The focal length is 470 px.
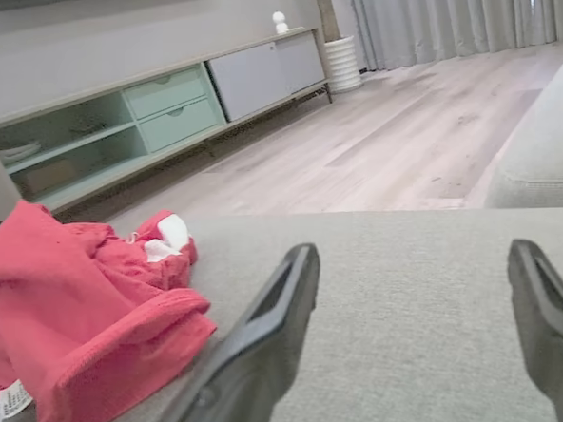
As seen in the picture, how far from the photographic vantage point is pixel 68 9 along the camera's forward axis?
93.42 inches

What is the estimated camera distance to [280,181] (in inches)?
77.18

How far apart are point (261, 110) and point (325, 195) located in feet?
3.835

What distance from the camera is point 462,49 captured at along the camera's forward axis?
11.362ft

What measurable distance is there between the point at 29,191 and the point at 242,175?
802mm

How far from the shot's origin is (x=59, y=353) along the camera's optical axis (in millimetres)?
315

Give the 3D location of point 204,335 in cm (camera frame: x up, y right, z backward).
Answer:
(-8.2, -4.8, -32.9)

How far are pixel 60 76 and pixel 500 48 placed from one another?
9.131 feet

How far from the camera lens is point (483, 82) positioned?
8.077 feet

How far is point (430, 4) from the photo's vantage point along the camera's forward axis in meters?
3.475

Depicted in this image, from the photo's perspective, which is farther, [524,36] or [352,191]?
[524,36]

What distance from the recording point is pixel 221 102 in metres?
2.506

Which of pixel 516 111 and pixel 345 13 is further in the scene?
pixel 345 13

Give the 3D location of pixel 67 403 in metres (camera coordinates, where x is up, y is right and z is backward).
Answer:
(-0.108, -0.117, -0.296)

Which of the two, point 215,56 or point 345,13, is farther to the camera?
point 345,13

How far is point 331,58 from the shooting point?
10.801 feet

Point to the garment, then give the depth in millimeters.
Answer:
(74, 315), 339 millimeters

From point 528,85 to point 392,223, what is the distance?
2.144 metres
